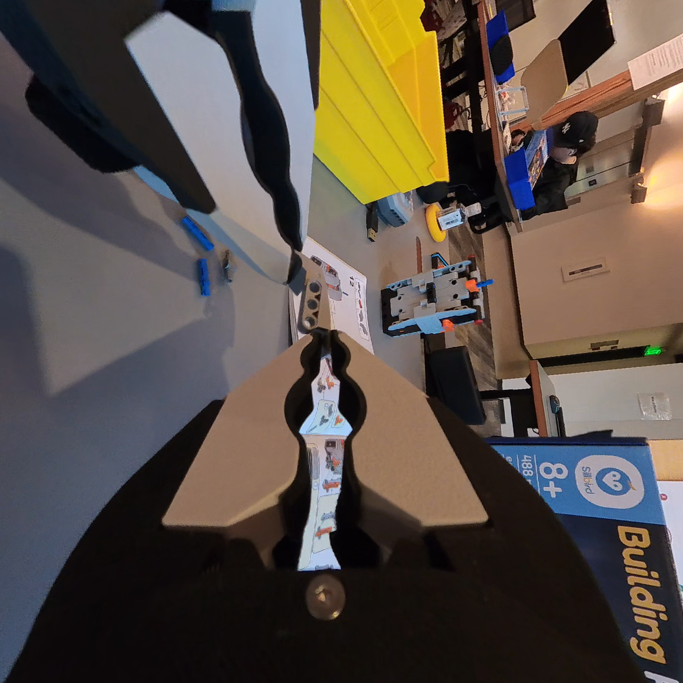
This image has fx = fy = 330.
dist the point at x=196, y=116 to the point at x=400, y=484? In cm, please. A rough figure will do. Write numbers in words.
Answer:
ten centimetres
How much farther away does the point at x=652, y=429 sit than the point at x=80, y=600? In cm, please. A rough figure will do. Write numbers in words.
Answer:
three hundred forty centimetres
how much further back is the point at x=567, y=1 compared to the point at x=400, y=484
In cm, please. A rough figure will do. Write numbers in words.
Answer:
five hundred twenty-three centimetres
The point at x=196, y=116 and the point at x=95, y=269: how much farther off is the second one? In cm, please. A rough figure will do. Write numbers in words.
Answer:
eight centimetres
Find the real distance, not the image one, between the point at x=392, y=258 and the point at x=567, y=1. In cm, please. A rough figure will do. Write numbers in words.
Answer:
seven hundred forty-nine centimetres
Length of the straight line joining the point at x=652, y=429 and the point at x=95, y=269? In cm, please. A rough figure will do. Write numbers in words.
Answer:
four hundred seventy-three centimetres
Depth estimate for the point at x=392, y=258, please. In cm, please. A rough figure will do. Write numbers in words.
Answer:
forty-eight centimetres
